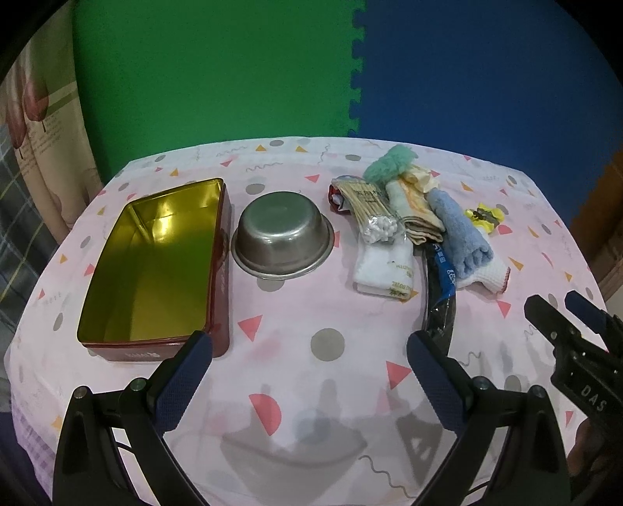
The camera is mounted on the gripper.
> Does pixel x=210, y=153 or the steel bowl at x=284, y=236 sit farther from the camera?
pixel x=210, y=153
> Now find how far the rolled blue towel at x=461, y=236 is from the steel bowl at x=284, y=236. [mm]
187 mm
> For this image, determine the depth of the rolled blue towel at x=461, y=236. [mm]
212 mm
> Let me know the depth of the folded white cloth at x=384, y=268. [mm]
240 mm
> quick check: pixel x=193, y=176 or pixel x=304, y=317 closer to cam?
pixel x=304, y=317
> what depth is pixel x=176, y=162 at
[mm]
456 mm
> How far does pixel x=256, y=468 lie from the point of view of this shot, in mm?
140 mm
